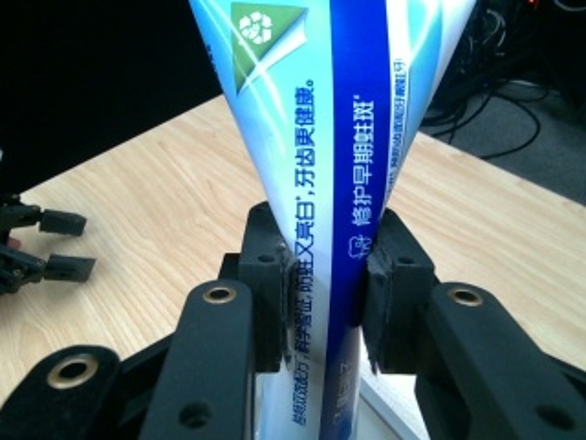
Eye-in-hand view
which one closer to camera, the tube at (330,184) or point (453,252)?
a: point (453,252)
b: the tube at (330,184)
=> b
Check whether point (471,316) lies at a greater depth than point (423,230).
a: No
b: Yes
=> a
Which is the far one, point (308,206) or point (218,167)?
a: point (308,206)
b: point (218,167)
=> b
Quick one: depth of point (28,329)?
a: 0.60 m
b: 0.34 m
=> b
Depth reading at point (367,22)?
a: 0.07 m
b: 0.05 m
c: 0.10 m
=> a
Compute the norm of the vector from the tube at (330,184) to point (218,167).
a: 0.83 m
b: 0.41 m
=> b
